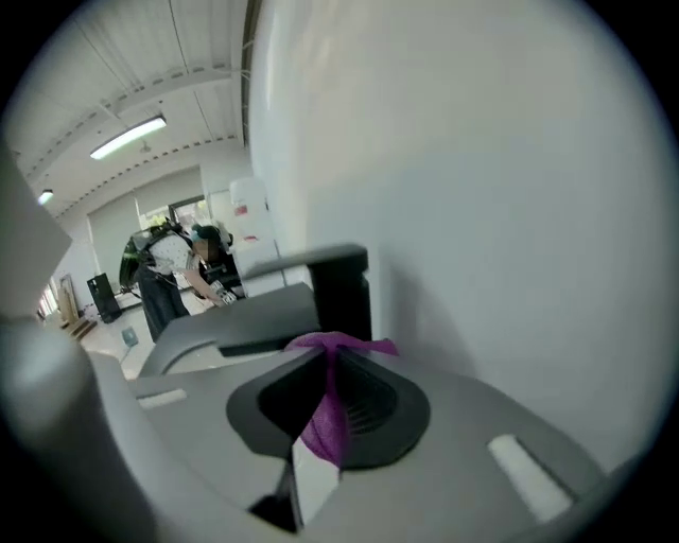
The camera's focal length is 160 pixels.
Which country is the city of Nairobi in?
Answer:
Nairobi is in Kenya.
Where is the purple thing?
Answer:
The purple thing is between the black fingers of the gripper.
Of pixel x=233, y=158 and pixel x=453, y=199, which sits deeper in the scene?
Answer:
Pixel x=233, y=158.
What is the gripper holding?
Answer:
A purple piece of fabric, it seems
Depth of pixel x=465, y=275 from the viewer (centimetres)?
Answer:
8.9 cm.
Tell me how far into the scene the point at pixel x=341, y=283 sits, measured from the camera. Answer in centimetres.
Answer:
14.0 cm.
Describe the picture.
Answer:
A fisheye view shows a grey gripper with something purple in its black fingers beside a large white surface, with people in a bright room in the background.
